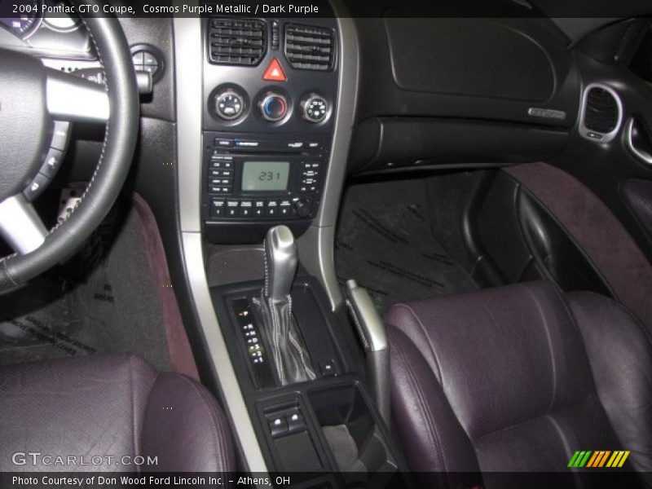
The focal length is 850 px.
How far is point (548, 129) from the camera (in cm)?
145.3
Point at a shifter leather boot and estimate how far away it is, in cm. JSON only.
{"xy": [285, 341], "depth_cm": 111.8}
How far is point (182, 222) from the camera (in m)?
1.14
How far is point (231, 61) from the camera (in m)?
1.07
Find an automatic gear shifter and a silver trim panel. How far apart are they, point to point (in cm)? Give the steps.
Automatic gear shifter: pixel (281, 307), depth: about 113.0 cm
Silver trim panel: pixel (193, 229), depth: about 114.7 cm
Offset across the image: about 15.8 cm
Depth offset = 114.7 - 113.0 = 1.7 cm
Total distance = sqrt(offset across the image^2 + depth offset^2) = sqrt(15.8^2 + 1.7^2) = 15.9 cm
